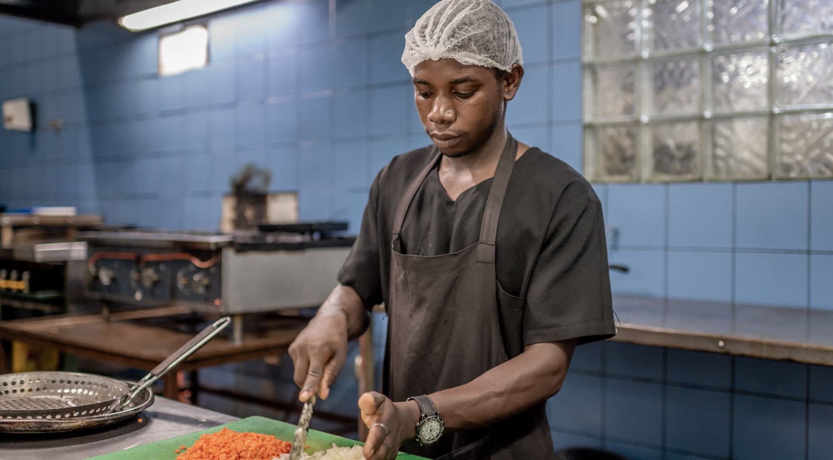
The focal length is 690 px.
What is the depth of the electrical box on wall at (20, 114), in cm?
542.2
